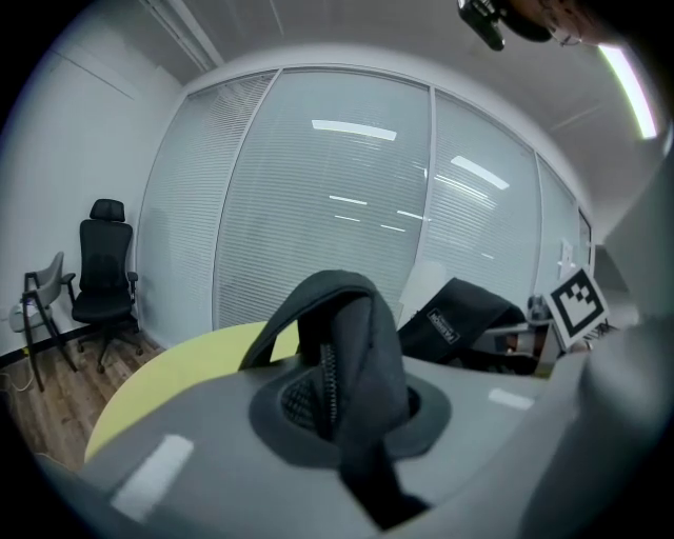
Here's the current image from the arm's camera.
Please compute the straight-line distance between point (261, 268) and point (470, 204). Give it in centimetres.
122.2 centimetres

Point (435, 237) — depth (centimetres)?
74.8 centimetres

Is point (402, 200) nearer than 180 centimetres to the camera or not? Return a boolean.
true

